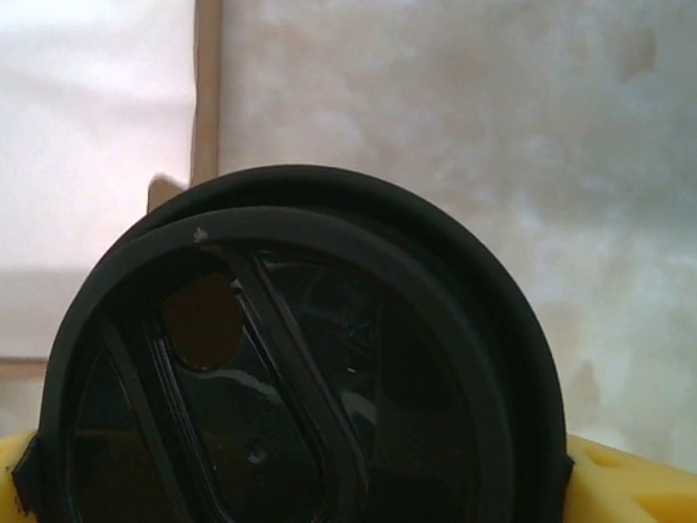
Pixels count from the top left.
Before grasping the black lid located at [303, 405], what lateral and vertical alignment move is needed, in cm?
Answer: 0.1 right, 2.2 up
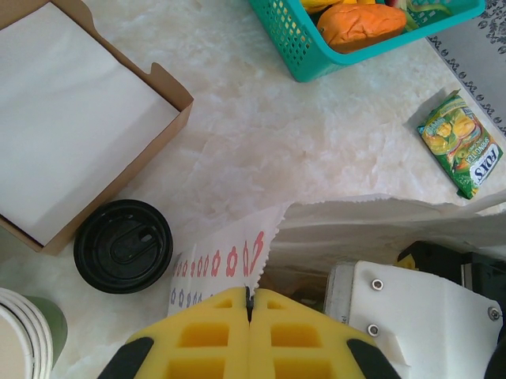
Before grasping the teal plastic basket located at [291, 46], what lateral and vertical alignment move is needed, in cm?
Answer: 5.5 right, 6.6 up
